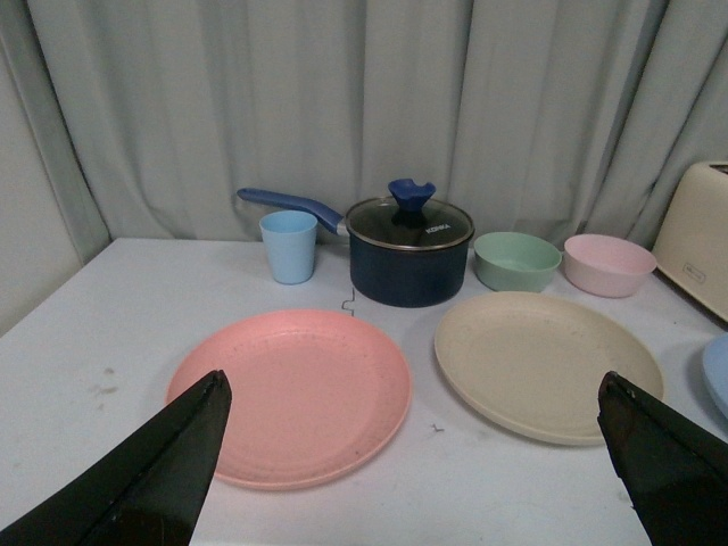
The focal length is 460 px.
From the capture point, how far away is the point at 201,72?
563 millimetres

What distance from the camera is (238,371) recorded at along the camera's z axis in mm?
468

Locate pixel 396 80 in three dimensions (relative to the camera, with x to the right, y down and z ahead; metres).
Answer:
(0.040, -0.250, 0.568)

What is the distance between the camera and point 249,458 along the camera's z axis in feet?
1.242

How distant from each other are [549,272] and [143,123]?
579 mm

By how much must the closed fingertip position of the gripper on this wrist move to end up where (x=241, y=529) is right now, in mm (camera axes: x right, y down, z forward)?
(-100, 164, 232)

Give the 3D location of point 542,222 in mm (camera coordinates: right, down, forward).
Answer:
(274, -88, 699)

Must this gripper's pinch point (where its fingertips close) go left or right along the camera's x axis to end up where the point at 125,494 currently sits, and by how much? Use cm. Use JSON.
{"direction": "left", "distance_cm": 4.3}

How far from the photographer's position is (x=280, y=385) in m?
0.455

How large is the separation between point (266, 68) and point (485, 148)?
0.990ft

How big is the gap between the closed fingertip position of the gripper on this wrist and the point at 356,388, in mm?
364

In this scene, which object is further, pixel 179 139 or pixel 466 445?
pixel 179 139

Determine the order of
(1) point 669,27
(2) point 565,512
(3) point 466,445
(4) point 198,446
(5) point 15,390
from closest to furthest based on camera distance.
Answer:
(4) point 198,446 → (2) point 565,512 → (3) point 466,445 → (5) point 15,390 → (1) point 669,27

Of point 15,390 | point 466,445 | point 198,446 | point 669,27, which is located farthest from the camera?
point 669,27

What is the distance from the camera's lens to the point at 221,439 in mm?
97

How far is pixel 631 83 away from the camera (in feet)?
1.914

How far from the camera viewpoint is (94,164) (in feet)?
2.103

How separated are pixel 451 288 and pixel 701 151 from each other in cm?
39.1

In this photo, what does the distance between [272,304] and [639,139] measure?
538 millimetres

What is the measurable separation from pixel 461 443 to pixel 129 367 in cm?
35.0

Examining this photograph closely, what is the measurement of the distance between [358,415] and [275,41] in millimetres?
443

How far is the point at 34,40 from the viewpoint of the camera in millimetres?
551

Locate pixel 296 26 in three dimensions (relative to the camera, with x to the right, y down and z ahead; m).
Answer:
(-0.081, -0.300, 0.535)

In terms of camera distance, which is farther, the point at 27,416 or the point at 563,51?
the point at 563,51

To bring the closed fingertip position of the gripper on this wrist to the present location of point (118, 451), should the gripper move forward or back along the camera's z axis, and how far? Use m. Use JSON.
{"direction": "back", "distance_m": 0.028}

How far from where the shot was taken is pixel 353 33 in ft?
1.801
